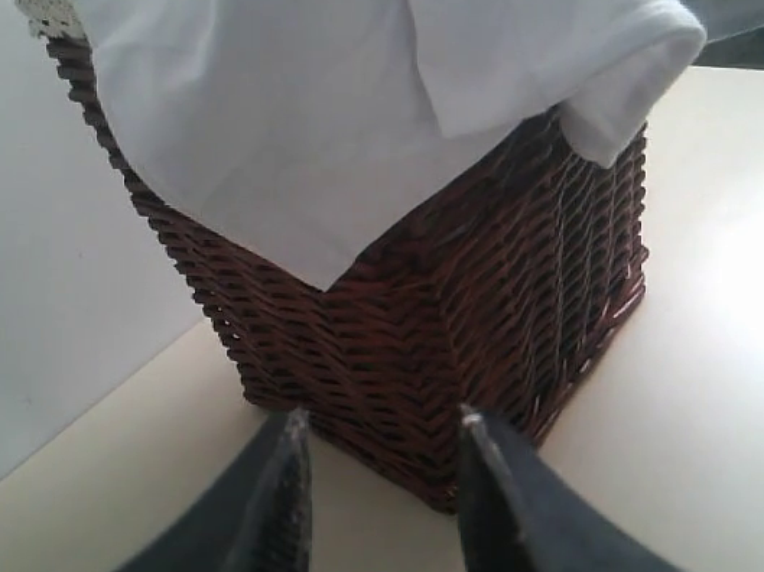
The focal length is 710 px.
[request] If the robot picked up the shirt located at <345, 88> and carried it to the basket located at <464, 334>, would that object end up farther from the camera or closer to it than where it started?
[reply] farther
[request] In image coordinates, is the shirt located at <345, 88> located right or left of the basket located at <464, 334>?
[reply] left
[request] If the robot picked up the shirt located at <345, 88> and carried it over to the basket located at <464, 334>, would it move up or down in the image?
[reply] down
